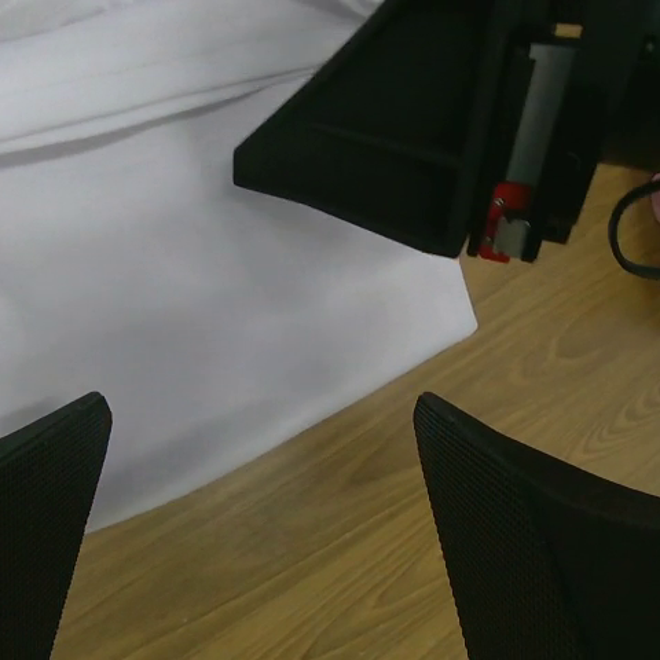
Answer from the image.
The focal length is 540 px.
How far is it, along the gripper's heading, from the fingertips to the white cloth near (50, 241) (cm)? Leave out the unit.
6.0
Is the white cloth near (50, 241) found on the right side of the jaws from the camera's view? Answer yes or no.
no
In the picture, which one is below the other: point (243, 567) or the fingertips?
point (243, 567)
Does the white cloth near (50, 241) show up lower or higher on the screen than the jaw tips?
higher
